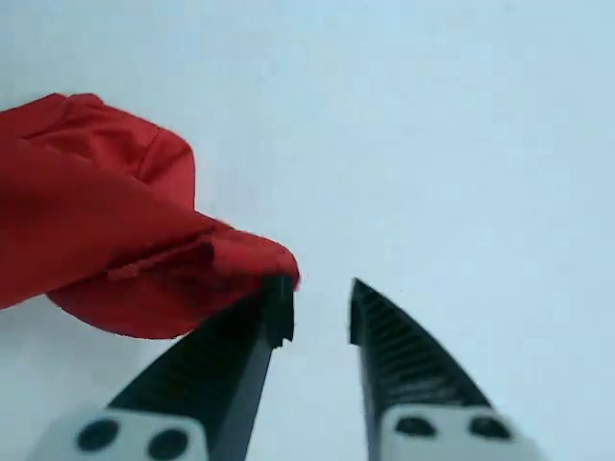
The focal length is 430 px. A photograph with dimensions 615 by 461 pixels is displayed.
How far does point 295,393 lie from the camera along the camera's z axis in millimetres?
293

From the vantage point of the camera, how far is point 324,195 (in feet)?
0.978

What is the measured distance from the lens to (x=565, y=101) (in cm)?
33.0

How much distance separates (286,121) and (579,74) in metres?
0.229

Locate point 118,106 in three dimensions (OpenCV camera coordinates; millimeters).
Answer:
(-125, -78, 273)

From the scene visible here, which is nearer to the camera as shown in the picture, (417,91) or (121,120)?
(121,120)

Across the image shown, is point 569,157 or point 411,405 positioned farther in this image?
point 569,157

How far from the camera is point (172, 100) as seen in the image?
0.279 metres

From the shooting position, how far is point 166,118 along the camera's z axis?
27.8 centimetres

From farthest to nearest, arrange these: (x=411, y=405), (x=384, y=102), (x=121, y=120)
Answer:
(x=384, y=102) > (x=121, y=120) > (x=411, y=405)

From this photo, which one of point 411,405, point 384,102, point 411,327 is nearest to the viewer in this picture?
point 411,405

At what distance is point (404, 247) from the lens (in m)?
0.308

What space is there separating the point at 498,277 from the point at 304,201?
0.509ft

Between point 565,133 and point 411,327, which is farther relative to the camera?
point 565,133

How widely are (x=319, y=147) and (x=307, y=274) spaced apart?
0.087 meters

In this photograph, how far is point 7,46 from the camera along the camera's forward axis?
26.0 cm

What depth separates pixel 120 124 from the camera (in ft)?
0.806

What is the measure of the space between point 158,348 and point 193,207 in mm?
92

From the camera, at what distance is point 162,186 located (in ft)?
0.820

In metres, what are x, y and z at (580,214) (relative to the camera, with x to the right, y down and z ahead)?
(0.201, -0.012, 0.333)

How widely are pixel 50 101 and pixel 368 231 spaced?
0.213 metres

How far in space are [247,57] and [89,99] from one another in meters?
0.100

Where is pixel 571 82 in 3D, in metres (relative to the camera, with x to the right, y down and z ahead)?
(0.193, -0.113, 0.331)
